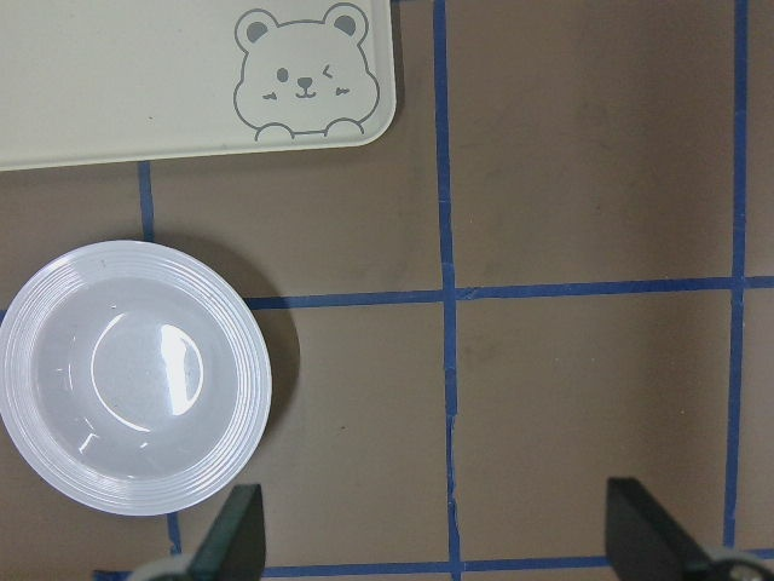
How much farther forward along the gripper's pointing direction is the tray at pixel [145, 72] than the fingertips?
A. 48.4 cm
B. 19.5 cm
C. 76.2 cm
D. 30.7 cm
D. 30.7 cm
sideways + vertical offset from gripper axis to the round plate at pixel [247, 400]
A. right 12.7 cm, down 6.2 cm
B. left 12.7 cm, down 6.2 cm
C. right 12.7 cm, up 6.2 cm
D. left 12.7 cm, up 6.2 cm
B. left 12.7 cm, down 6.2 cm
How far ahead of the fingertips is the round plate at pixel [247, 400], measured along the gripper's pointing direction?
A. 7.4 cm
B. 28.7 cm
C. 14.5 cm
B. 28.7 cm
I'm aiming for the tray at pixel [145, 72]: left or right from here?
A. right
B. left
B. left
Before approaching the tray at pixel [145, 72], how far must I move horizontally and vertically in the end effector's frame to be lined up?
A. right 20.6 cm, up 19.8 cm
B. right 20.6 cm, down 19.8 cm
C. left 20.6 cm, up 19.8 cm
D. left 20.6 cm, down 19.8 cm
C. left 20.6 cm, up 19.8 cm
